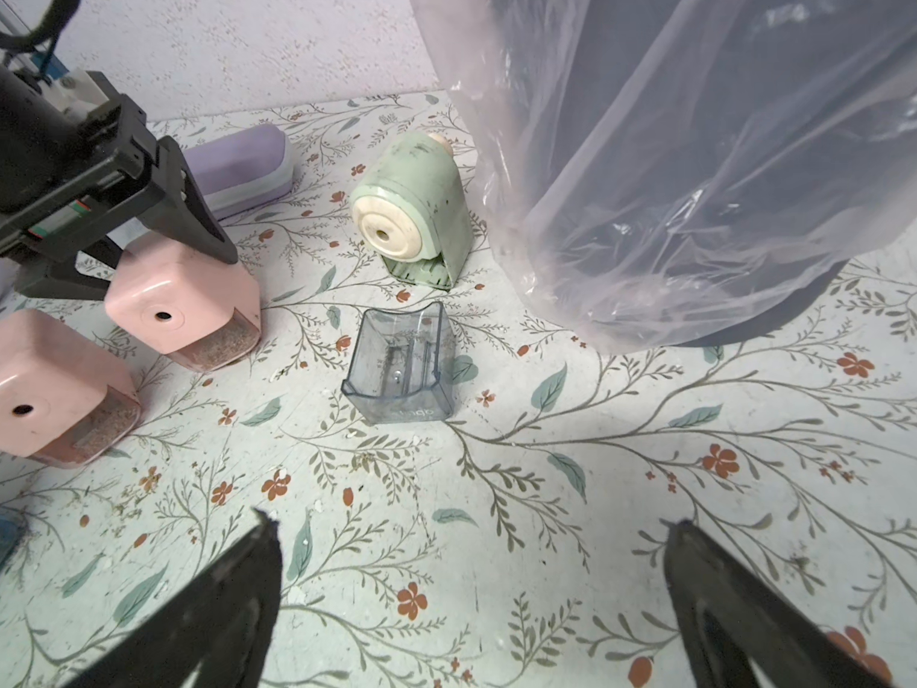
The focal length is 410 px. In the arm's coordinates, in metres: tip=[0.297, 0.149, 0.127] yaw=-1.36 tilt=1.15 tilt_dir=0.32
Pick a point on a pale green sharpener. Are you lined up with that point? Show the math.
Pale green sharpener: at (415, 213)
Spot straight below the gripper: (537, 610)
Gap right in the image ≈ -0.047 m
Gap up in the image ≈ 0.175 m
Image right, in the arm's axes = (cos(yaw), sin(yaw)) = (cos(-1.36), sin(-1.36)) = (0.209, -0.978)
Image up, in the arm's axes = (-sin(yaw), cos(yaw)) = (0.978, 0.209)
Move = gap right · image right + gap up · image up = -0.047 · (0.209, -0.978) + 0.175 · (0.978, 0.209) = (0.161, 0.083) m
Target = tip + move = (0.297, 0.149) + (0.161, 0.083) = (0.458, 0.232) m
Distance to move = √(0.161² + 0.083²) = 0.181 m
Lined up (within 0.02 m)? 0.181 ≥ 0.02, so no
